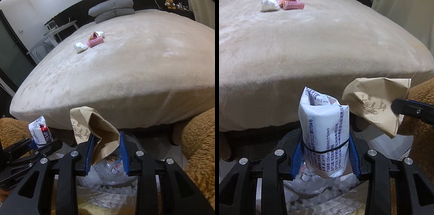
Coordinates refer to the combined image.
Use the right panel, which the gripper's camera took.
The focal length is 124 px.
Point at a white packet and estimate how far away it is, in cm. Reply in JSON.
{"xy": [324, 138], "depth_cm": 7.7}
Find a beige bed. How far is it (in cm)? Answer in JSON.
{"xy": [286, 49], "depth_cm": 18.6}
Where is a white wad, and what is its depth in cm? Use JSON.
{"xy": [269, 4], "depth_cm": 24.5}
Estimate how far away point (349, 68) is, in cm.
22.8
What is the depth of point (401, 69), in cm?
30.5
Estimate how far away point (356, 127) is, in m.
0.581
